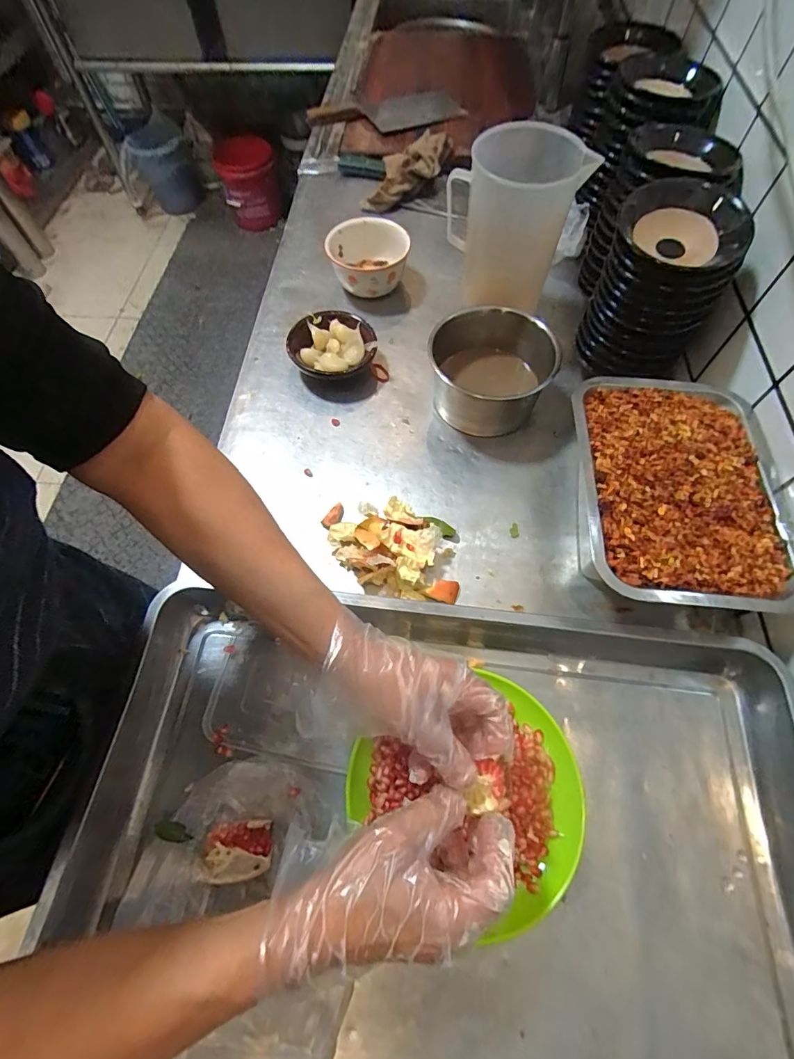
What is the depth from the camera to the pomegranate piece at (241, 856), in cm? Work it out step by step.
Opposite edges: (200, 853), (272, 853)
Real span parallel to the image plane ≈ 5.7 cm
Span in the image = 272 - 200 = 72 px
Focal length ≈ 450 px
Depth = focal length · real span / span in the image = 450 · 5.7 / 72 = 35.6 cm
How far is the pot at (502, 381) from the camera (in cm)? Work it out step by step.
Opposite edges: (429, 359), (560, 359)
Real span parallel to the image plane ≈ 17.1 cm
Span in the image = 560 - 429 = 131 px
Depth = focal length · real span / span in the image = 450 · 17.1 / 131 = 58.7 cm
